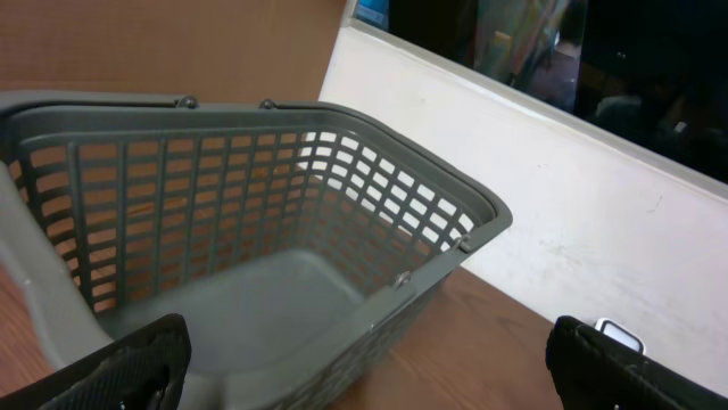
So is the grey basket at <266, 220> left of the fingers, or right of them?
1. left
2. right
1
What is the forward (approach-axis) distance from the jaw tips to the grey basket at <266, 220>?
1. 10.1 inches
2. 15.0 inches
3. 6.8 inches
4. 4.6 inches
2
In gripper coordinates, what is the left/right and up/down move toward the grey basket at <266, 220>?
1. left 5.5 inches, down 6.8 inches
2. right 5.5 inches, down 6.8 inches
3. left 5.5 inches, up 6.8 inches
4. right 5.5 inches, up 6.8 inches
1
